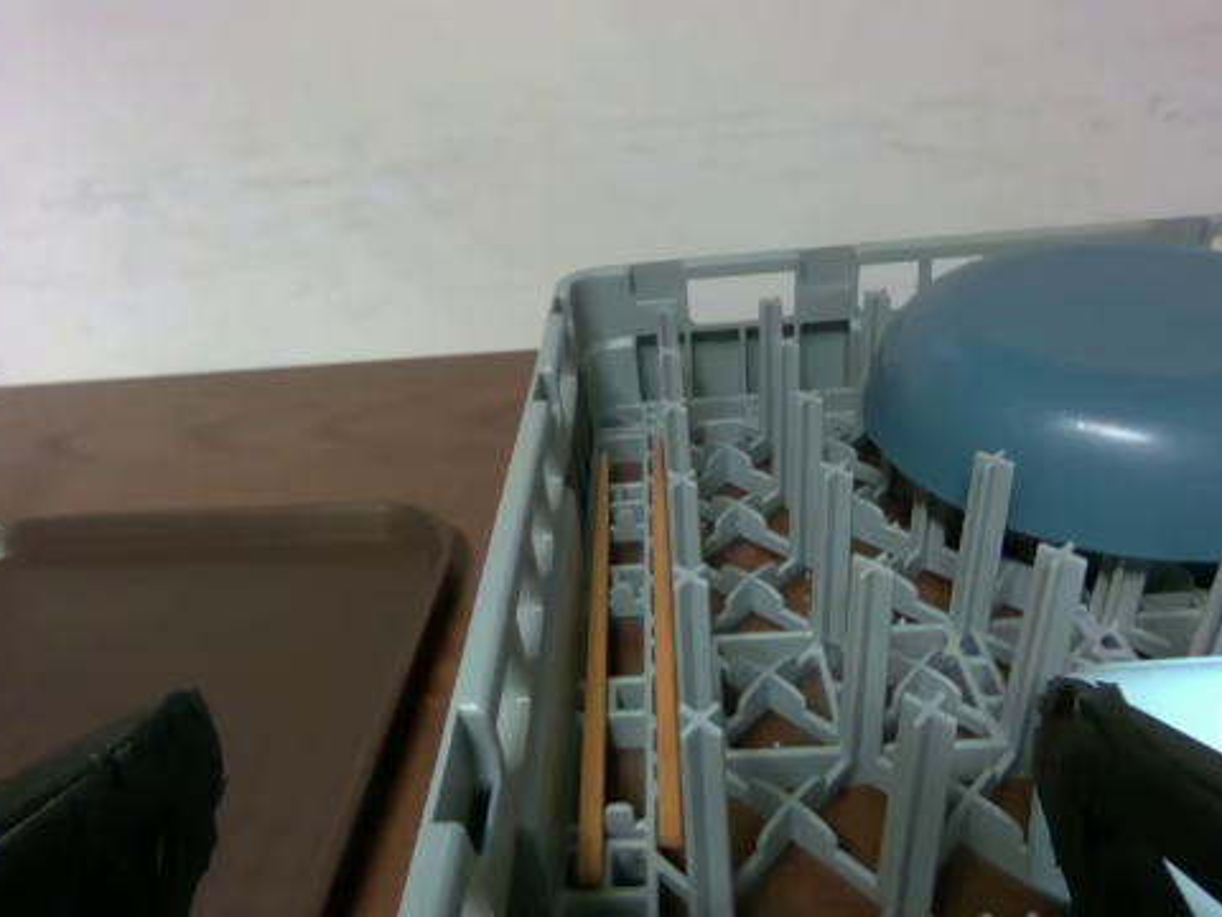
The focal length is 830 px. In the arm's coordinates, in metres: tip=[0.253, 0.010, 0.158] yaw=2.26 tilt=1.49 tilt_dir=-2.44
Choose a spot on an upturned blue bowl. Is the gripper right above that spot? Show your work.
Upturned blue bowl: pixel (1136, 396)
Going straight down, the gripper lands: below the image
Gap right in the image ≈ 0.173 m
Gap up in the image ≈ 0.193 m
Image right, in the arm's axes = (cos(yaw), sin(yaw)) = (cos(2.26), sin(2.26)) = (-0.636, 0.772)
Image up, in the arm's axes = (-sin(yaw), cos(yaw)) = (-0.772, -0.636)
Move = gap right × image right + gap up × image up = 0.173 × (-0.636, 0.772) + 0.193 × (-0.772, -0.636) = (-0.259, 0.011) m
New position = tip + move = (0.253, 0.010) + (-0.259, 0.011) = (-0.006, 0.021) m
Length of the move = √((-0.259)² + 0.011²) = 0.259 m
Lined up (within 0.02 m)? 0.259 ≥ 0.02, so no
